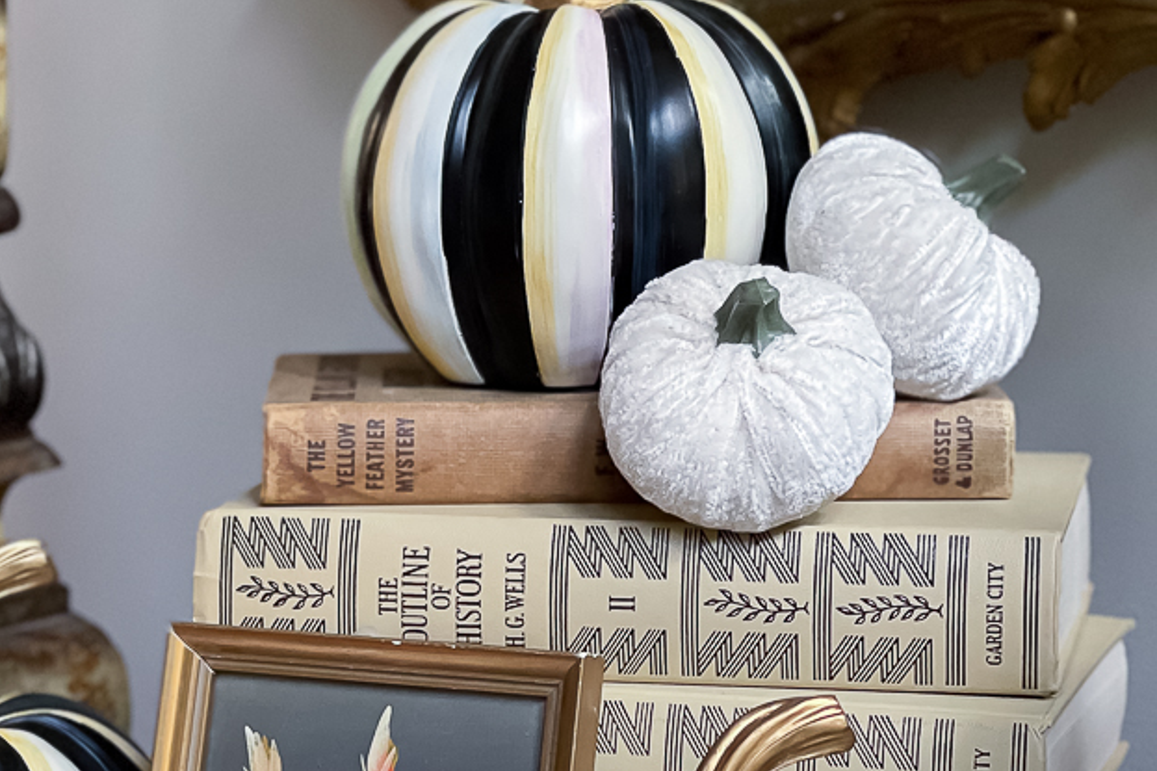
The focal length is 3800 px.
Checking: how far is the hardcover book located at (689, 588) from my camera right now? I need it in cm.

It's 88.3 cm away.

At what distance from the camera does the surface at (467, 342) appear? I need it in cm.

About 93.6 cm from the camera.

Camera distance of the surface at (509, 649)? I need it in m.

I'd estimate 0.886 m.

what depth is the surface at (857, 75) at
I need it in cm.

Estimated at 106.5 cm.

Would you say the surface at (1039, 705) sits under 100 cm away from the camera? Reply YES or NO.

YES

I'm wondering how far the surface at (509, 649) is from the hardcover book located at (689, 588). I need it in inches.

Just about 1.7 in.

